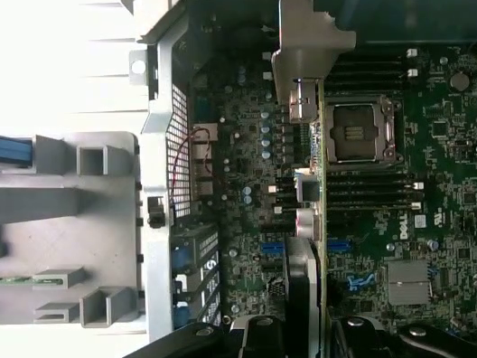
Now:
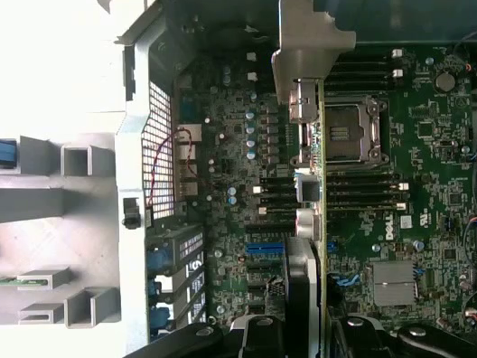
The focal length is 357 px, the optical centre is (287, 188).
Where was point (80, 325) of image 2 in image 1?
[96, 325]
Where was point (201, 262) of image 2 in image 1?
[215, 262]
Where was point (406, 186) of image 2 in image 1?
[421, 186]
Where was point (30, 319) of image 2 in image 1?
[45, 318]
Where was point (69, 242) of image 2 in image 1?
[83, 242]
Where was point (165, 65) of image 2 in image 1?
[184, 64]
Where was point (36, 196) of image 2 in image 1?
[52, 195]
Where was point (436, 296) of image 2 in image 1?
[450, 295]
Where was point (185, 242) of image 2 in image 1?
[203, 242]
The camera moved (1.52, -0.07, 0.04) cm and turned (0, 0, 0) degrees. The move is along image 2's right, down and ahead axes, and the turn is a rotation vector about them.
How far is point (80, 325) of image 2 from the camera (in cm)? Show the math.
In image 1: (96, 325)
Lens distortion: small
Corrected for the turn = (96, 325) rotated by (0, 0, 0) degrees = (96, 325)
Parallax in x = 96 − 80 = 16 px
Pixels from centre = 96 − 287 = -191 px
Depth = (focal length × move right − pixels from centre × move ahead) / parallax = (357 × 1.52 − (-191) × 0.04) / 16 = (542.64 − (-7.64)) / 16 = 550.28 / 16 = 34.4 cm
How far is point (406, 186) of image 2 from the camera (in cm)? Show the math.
In image 1: (421, 186)
Lens distortion: small
Corrected for the turn = (421, 186) rotated by (0, 0, 0) degrees = (421, 186)
Parallax in x = 421 − 406 = 15 px
Pixels from centre = 421 − 287 = 134 px
Depth = (focal length × move right − pixels from centre × move ahead) / parallax = (357 × 1.52 − 134 × 0.04) / 15 = (542.64 − 5.36) / 15 = 537.28 / 15 = 35.8 cm
